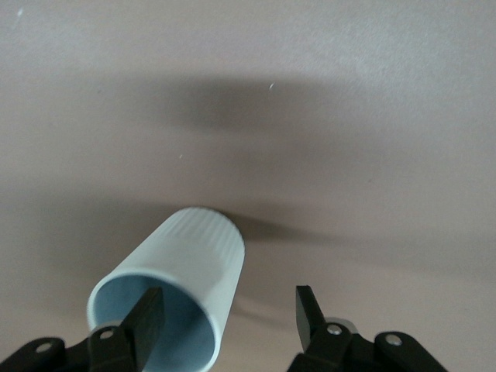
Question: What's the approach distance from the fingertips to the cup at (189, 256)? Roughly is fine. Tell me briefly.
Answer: Around 17 mm forward.

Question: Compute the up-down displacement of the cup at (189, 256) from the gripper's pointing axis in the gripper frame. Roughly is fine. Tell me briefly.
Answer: Should be 17 mm up.

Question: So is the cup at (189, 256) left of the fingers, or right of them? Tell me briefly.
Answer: I'd say left.

